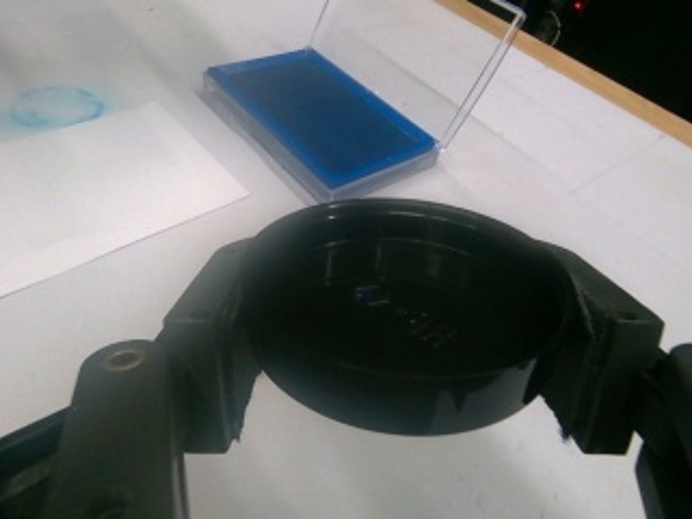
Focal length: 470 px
Find the real distance, not the image one, between the black round cap @ [396, 314] and the spot at [344, 364].
approx. 4.2 centimeters
Need depth of the black round cap @ [396, 314] from the camera.
approx. 11.1 centimeters
Between the spot at [602, 286] and the spot at [135, 295], how far is it?
approx. 18.0 centimeters
Which one is less deep in the scene, the spot at [344, 364] or the spot at [241, 104]?
the spot at [344, 364]
Let me know the depth of the spot at [135, 295].
approx. 20.1 centimeters
Give the depth of the spot at [528, 305] relative to the camera.
approx. 10.1 centimeters
Out of the spot at [597, 163] and the spot at [375, 251], which is closer in?
the spot at [375, 251]
Could you estimate how far the spot at [602, 286] is from the camera?
approx. 8.3 centimeters
